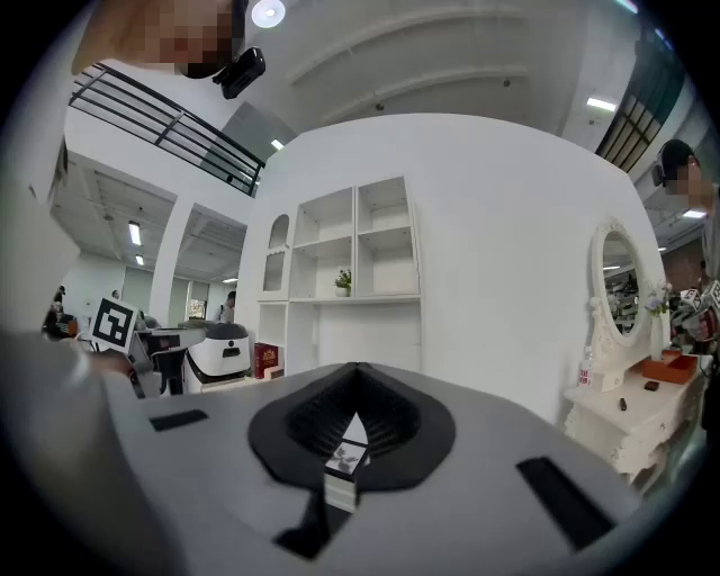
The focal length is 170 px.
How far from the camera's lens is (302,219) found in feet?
3.442

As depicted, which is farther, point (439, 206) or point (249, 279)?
point (249, 279)

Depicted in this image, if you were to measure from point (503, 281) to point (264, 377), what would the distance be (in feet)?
4.658

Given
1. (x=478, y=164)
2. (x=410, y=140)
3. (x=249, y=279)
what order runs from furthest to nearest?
1. (x=249, y=279)
2. (x=410, y=140)
3. (x=478, y=164)

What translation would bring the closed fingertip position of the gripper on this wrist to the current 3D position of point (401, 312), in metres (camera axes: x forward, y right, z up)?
(0.821, 0.241, -0.111)

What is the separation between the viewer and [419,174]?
1.014 meters

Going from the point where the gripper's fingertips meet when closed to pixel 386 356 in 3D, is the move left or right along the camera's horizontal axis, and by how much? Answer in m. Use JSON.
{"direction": "right", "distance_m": 0.161}

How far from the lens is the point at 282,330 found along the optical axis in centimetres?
112.4

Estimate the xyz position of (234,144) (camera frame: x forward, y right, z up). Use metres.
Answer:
(1.863, -1.969, 2.191)

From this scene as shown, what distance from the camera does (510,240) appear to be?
2.327ft

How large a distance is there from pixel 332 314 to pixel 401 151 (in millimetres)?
1352

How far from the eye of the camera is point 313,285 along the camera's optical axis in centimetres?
112.4

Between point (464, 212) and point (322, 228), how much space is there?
956 millimetres

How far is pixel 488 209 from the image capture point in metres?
0.782

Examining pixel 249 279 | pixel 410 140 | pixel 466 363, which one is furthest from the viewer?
pixel 249 279

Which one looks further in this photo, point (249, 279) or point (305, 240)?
point (249, 279)

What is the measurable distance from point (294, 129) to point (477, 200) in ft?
12.817

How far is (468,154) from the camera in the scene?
881 mm

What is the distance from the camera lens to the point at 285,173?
1.833 m

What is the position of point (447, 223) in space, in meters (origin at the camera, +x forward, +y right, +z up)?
(0.877, 0.502, 0.341)

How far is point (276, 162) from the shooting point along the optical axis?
6.871 ft

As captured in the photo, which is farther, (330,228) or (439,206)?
(330,228)

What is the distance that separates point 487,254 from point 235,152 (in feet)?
12.661

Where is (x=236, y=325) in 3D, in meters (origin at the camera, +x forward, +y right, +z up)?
(1.274, -1.069, -0.374)

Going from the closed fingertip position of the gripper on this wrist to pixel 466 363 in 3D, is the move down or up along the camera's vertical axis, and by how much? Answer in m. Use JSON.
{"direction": "down", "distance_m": 0.344}

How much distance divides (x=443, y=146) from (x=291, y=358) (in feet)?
5.725

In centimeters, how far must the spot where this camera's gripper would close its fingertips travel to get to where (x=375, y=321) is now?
89.7
